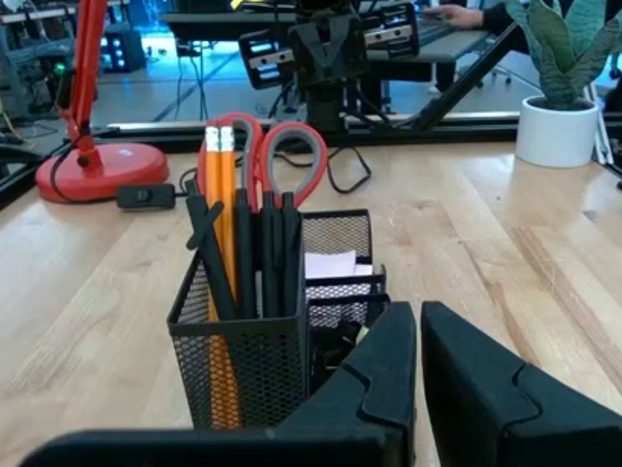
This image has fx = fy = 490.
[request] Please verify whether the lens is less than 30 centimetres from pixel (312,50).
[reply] no
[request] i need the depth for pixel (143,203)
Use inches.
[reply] 22 inches
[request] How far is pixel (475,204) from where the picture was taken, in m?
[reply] 0.53 metres
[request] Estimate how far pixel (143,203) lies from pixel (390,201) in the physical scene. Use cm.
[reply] 27 centimetres
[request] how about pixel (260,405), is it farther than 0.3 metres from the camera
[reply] no
